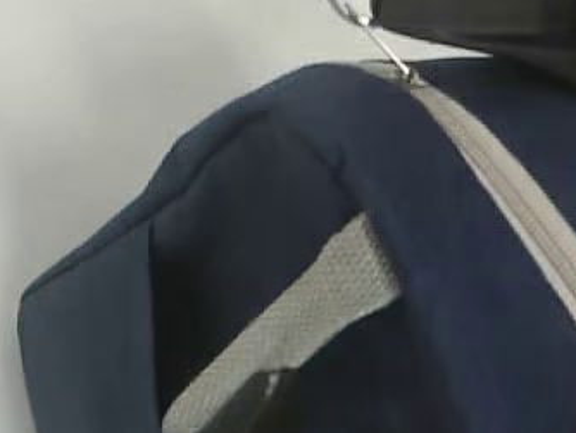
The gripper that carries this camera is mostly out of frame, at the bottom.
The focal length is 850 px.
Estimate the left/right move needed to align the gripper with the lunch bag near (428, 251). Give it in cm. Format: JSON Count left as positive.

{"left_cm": -0.1}

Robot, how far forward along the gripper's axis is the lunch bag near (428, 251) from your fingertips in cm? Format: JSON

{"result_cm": 5.9}

